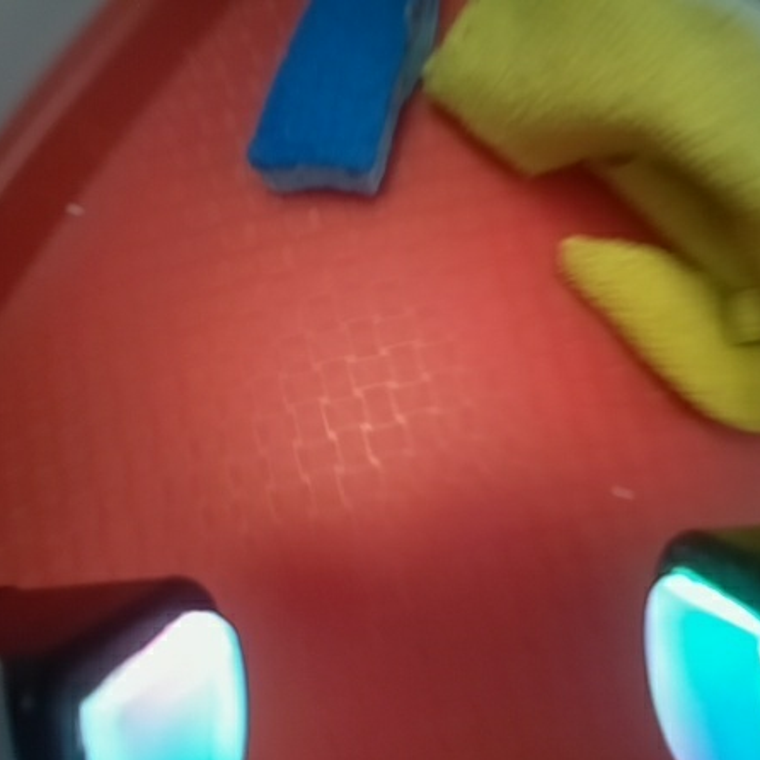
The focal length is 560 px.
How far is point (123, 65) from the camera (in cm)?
13.4
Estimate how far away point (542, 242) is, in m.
0.142
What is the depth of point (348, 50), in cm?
13.2
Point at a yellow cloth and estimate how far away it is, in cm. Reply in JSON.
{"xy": [728, 256], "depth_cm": 12.3}
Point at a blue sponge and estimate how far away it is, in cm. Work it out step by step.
Pixel: (341, 94)
Edge pixels: (279, 66), (399, 111)
Size in the image = sqrt((399 - 279)**2 + (111 - 66)**2) = 128 px
True size ~ 3.1 cm
Depth = focal length * true size / size in the image = 560 * 3.1 / 128 = 13.6 cm
